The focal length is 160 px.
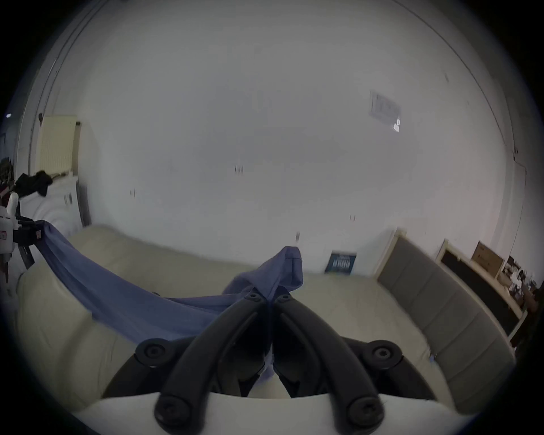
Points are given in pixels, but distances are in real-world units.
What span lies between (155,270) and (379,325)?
0.983 m

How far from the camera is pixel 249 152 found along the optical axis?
65.8cm

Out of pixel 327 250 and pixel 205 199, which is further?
pixel 327 250

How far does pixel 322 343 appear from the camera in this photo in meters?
0.050

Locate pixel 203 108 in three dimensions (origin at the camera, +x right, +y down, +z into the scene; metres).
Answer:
(-0.310, -0.497, 0.579)

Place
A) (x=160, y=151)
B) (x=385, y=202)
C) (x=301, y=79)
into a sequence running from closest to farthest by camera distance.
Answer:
(x=301, y=79) < (x=160, y=151) < (x=385, y=202)

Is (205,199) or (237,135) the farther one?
(205,199)

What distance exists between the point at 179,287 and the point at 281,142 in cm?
73.3

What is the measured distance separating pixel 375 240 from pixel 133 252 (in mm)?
1326

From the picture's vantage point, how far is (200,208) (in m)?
0.731

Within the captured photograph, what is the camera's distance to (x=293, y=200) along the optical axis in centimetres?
73.4

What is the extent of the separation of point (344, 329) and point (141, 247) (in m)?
1.016

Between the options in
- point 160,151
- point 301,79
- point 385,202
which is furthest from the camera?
point 385,202

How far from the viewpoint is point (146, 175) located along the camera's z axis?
0.665m

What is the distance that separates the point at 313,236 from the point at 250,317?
76.0cm

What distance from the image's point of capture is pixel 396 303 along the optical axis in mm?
583

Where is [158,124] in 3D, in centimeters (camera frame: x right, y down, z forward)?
(-56.9, -46.9, 58.3)

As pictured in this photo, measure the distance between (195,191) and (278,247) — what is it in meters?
0.492

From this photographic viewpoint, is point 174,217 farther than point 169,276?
Yes

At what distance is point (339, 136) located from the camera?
0.637 m

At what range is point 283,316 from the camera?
7.6 cm

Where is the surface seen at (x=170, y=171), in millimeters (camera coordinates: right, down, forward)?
(-495, -227, 668)

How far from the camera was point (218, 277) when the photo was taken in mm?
642
